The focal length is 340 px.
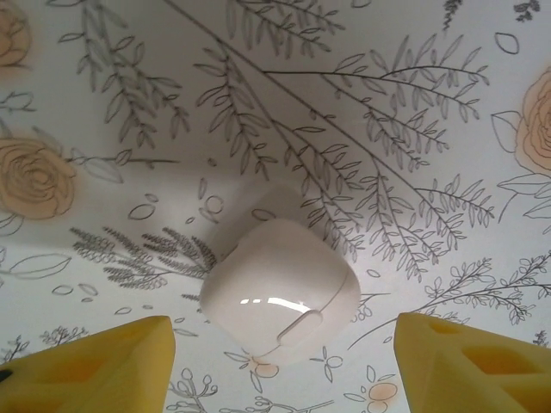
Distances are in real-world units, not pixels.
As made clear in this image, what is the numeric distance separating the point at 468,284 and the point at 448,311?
0.045 feet

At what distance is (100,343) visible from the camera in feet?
0.247

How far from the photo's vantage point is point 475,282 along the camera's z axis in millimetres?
131

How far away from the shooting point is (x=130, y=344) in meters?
0.075

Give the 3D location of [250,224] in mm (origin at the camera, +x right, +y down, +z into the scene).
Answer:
(-9, 6, 114)

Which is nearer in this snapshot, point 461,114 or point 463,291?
point 461,114

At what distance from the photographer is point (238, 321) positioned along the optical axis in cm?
10.5

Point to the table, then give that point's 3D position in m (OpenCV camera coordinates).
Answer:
[413, 129], at (0.043, -0.025, 0.106)

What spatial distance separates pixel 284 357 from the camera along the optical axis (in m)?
0.114

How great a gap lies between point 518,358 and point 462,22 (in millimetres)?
89

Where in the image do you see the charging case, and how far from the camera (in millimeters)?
(277, 299), 100 millimeters

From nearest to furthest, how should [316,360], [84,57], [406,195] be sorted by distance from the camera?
[84,57] → [406,195] → [316,360]

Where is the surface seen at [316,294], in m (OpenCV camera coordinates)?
(0.011, 0.027, 0.101)

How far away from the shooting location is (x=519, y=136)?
0.361 ft

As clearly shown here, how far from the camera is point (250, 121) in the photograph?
10.2cm

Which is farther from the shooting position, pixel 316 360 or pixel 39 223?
pixel 316 360

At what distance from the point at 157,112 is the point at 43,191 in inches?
1.76

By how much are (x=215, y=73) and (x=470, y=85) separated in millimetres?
78

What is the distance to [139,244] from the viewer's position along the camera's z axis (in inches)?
4.46
